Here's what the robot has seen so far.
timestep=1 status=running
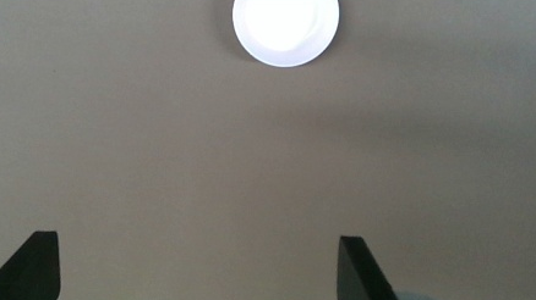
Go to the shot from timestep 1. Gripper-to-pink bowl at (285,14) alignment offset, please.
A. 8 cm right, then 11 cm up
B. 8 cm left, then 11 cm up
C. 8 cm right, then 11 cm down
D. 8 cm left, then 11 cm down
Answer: A
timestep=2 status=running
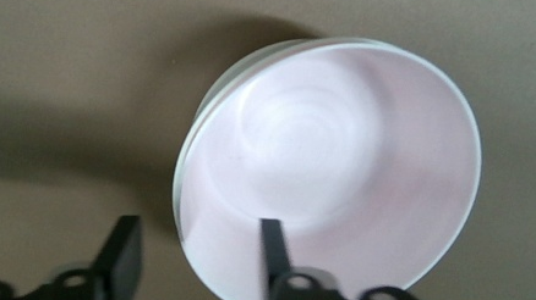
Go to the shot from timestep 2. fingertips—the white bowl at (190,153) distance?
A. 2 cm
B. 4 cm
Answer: B
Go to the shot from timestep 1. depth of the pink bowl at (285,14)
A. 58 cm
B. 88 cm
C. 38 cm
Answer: A
